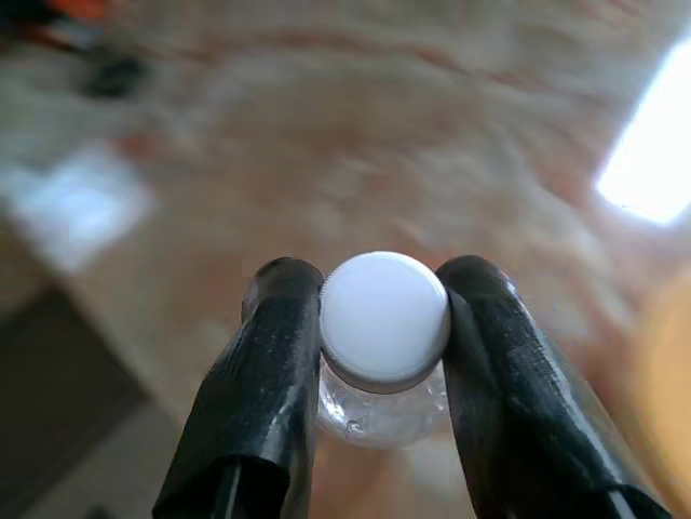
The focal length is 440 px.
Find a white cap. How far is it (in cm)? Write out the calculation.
Location: (384, 303)
Edge pixels: (384, 252), (384, 391)
Apparent span = 391 - 252 = 139 px
True span ≈ 2.8 cm
Depth = focal length * true span / apparent span = 440 * 2.8 / 139 = 8.9 cm
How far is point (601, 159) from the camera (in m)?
0.27
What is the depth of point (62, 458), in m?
0.91
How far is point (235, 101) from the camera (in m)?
0.34
